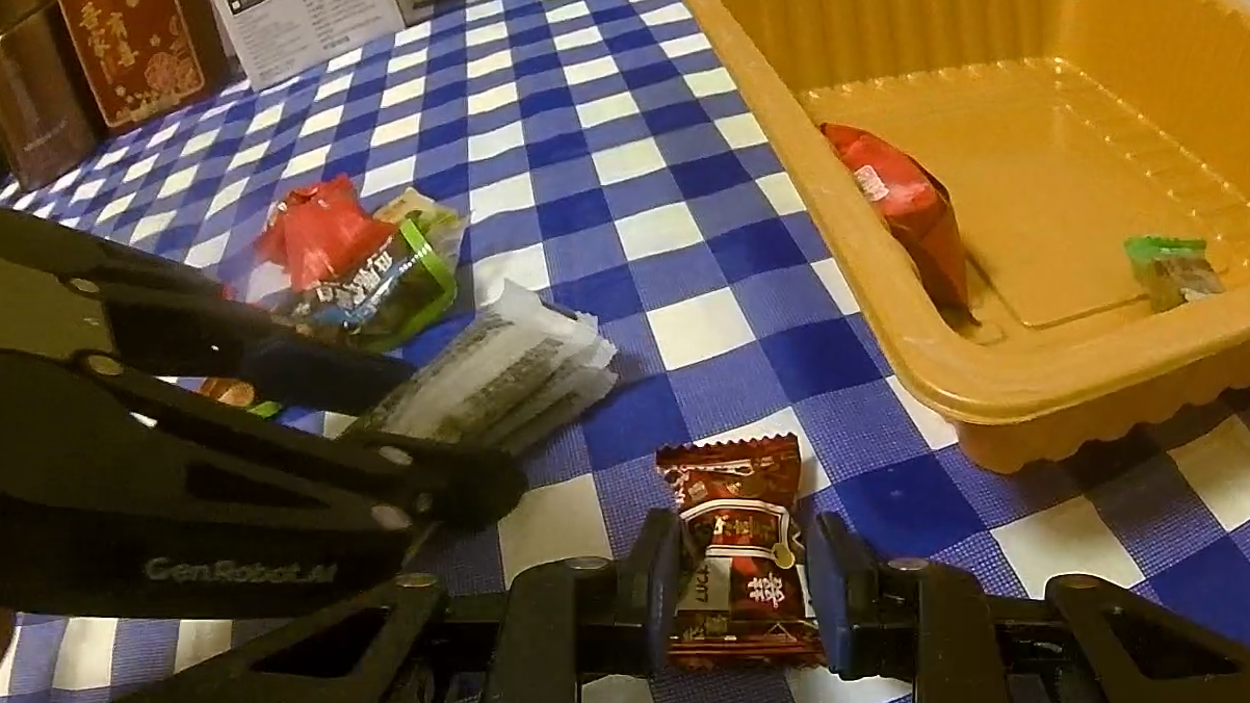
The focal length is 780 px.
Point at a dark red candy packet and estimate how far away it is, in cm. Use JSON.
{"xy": [892, 180], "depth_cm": 21.4}
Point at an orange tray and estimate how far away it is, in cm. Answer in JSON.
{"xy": [1084, 96], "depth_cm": 32.0}
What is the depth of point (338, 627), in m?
0.074
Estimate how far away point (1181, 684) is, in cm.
6.1
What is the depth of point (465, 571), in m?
0.180
